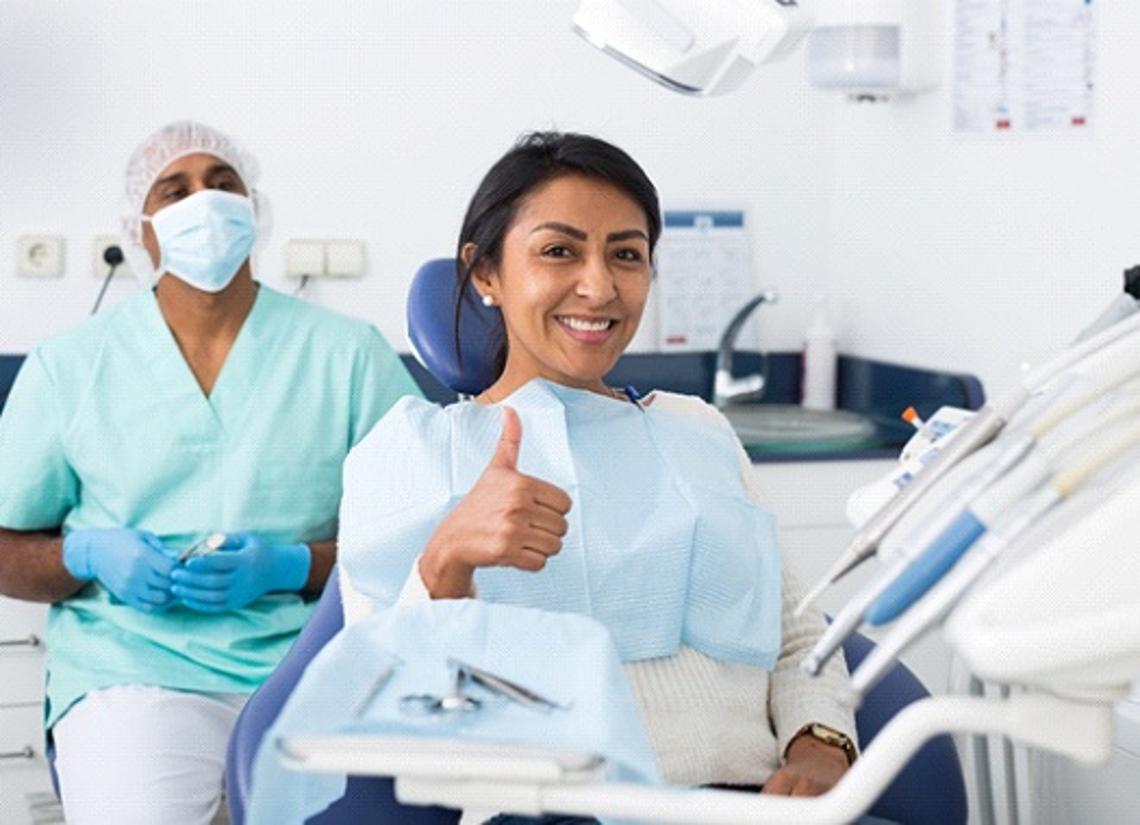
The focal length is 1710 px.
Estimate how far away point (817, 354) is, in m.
3.082
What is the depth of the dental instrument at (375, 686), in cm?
109.2
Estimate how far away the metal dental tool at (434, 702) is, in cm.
106.6
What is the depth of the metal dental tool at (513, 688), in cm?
109.9
